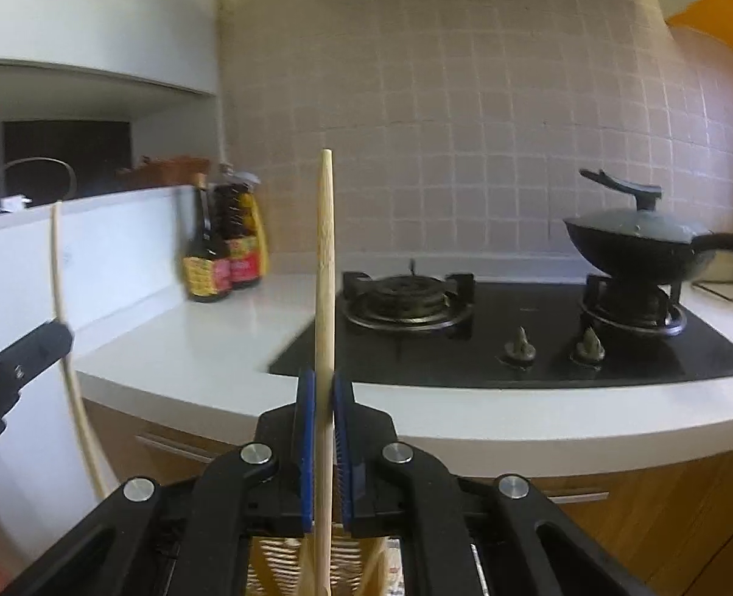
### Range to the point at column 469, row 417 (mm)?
approximately 352 millimeters

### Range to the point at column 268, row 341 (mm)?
approximately 548 millimeters

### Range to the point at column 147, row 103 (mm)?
approximately 761 millimeters

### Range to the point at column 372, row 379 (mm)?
approximately 431 millimeters

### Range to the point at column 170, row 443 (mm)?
approximately 435 millimeters

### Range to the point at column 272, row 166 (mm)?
approximately 894 millimeters

